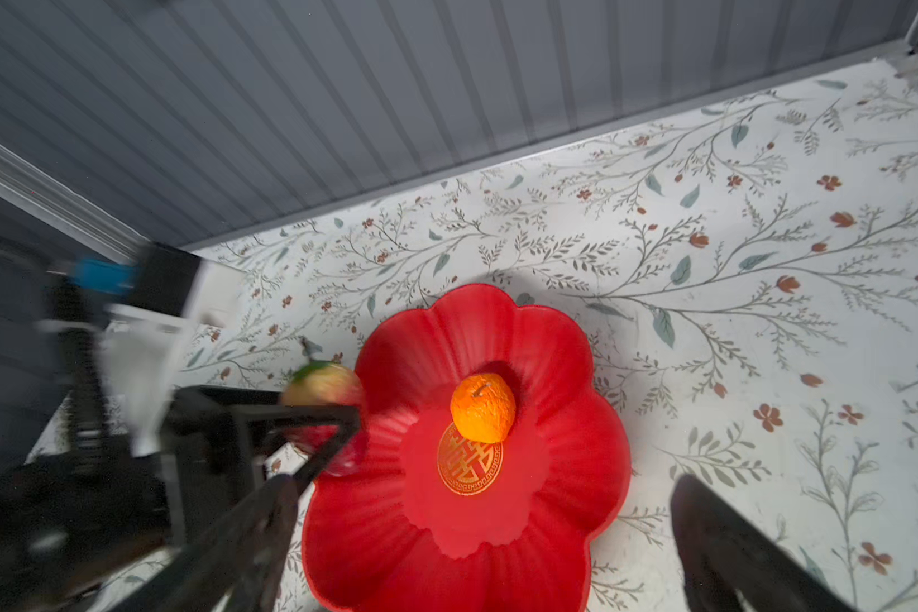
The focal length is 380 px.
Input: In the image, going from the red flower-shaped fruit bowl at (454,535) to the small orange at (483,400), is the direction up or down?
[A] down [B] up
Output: B
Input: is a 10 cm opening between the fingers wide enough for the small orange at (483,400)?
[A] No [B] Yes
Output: B
